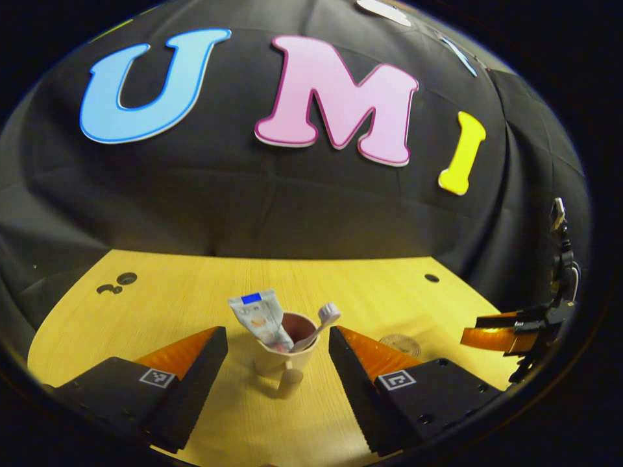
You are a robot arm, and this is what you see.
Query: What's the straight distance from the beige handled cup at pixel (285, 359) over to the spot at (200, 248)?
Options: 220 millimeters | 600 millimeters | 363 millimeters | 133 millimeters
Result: 363 millimeters
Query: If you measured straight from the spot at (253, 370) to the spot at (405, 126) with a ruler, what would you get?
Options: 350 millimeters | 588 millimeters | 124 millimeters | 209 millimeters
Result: 588 millimeters
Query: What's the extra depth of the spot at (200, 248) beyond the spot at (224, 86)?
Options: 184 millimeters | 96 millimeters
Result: 184 millimeters
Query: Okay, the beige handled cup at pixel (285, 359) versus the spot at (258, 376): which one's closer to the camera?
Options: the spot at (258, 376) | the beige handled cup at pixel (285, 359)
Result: the beige handled cup at pixel (285, 359)
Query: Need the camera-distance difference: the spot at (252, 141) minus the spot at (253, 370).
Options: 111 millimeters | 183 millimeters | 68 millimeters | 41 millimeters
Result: 111 millimeters
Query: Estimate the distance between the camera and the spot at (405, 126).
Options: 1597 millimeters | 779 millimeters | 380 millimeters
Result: 380 millimeters
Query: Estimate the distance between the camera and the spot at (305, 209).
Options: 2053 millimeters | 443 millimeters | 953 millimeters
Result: 443 millimeters
